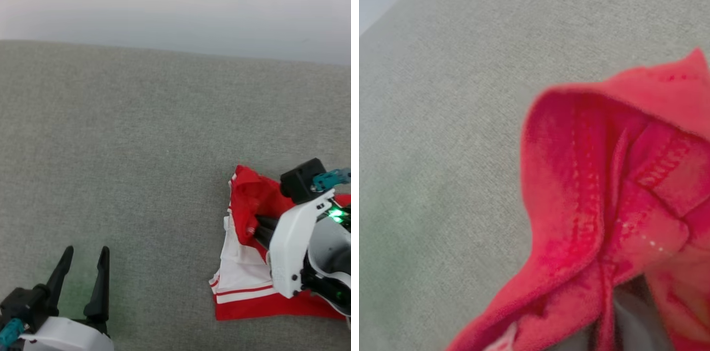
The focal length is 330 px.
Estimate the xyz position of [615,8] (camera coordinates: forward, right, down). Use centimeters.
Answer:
(26.1, 6.4, -13.3)

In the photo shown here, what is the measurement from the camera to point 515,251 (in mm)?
197

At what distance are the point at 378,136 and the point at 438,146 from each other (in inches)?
3.29

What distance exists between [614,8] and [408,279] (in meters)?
0.252

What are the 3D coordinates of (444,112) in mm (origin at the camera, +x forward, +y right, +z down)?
(294, -73, -52)

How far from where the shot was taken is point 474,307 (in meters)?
0.199

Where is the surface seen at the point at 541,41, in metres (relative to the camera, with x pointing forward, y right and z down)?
(0.280, 0.006, -0.110)

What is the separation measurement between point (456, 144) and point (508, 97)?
53 millimetres

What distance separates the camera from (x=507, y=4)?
0.335 m

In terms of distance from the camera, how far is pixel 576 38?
0.261 meters

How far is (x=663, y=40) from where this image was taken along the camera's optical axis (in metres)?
0.220

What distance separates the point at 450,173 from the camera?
0.255m

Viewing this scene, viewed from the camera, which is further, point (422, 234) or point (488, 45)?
point (488, 45)

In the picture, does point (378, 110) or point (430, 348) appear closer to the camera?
point (430, 348)

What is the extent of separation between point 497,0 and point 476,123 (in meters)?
0.159

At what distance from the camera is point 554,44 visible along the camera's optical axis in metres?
0.270

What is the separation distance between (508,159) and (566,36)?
114 mm

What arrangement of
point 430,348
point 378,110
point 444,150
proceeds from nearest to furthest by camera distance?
point 430,348, point 444,150, point 378,110

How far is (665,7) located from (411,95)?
233 millimetres

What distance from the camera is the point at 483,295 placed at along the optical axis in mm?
199

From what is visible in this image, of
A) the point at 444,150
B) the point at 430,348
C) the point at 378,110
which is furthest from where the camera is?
the point at 378,110

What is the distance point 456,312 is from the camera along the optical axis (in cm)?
20.6

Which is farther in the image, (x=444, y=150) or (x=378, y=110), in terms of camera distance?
(x=378, y=110)
